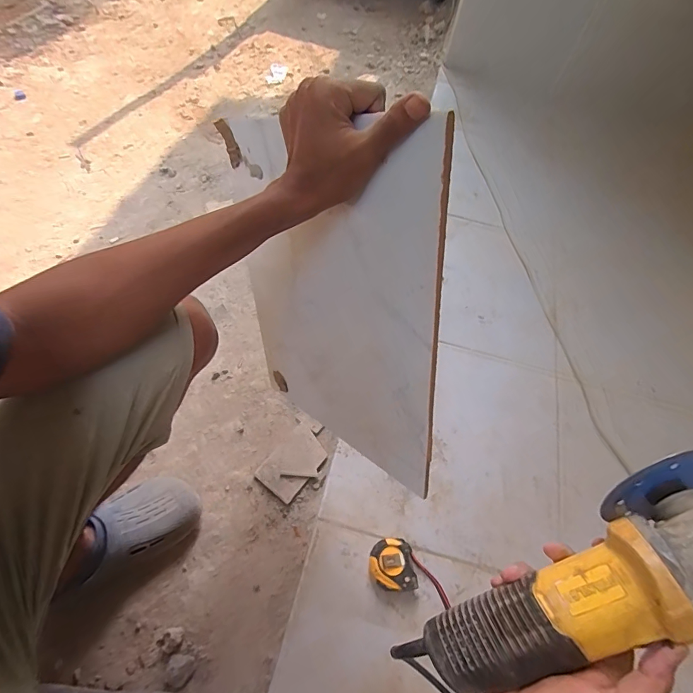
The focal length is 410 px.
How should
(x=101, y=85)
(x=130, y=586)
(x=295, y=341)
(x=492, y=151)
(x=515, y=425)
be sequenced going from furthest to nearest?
(x=101, y=85), (x=492, y=151), (x=515, y=425), (x=130, y=586), (x=295, y=341)

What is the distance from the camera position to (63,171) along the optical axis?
122.5cm

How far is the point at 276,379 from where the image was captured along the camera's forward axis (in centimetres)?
65.6

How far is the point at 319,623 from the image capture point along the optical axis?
605mm

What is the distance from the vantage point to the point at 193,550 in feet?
2.24

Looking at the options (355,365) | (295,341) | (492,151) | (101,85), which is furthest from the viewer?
(101,85)

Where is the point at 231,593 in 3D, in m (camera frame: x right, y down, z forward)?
(-0.185, 0.396, 0.656)

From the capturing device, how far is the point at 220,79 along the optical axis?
1688mm

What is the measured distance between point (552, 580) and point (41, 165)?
1.61m

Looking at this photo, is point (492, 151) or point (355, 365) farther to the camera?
point (492, 151)

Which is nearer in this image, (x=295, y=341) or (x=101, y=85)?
(x=295, y=341)

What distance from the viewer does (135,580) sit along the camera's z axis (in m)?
0.65

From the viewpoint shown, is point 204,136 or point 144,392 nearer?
point 144,392

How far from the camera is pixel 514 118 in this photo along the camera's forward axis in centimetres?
143.6

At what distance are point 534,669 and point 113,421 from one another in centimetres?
40.4

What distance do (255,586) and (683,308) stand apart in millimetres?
1187

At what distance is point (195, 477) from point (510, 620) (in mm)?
597

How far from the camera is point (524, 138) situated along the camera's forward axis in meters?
1.41

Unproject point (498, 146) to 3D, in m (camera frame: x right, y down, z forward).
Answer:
(0.524, -0.689, 1.412)

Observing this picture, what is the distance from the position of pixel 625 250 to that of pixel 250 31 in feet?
6.49

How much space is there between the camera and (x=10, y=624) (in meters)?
0.38

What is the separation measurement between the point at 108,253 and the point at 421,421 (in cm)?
33.2

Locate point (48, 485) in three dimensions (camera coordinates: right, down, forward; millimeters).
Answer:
(-280, 131, 384)
